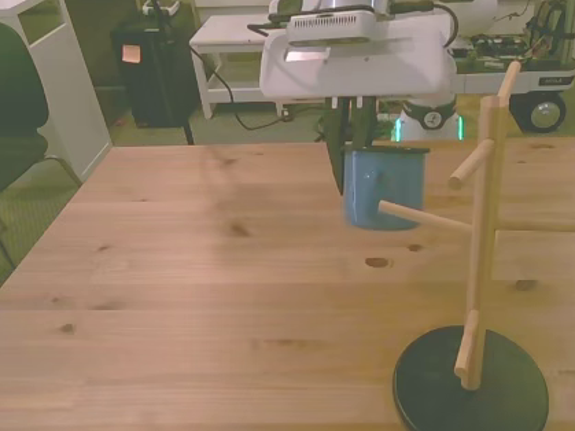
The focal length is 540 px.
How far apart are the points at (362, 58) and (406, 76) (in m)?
0.050
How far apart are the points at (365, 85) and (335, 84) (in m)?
0.033
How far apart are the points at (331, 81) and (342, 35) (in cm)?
4.9
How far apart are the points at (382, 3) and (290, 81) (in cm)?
12.3
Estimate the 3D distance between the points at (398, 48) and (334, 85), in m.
0.075
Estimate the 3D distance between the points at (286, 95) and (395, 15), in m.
0.146
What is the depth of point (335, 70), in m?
0.551
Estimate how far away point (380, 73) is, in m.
0.533
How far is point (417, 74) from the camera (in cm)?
52.0
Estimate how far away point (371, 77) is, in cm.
53.7
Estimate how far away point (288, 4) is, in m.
0.558
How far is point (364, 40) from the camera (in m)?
0.545
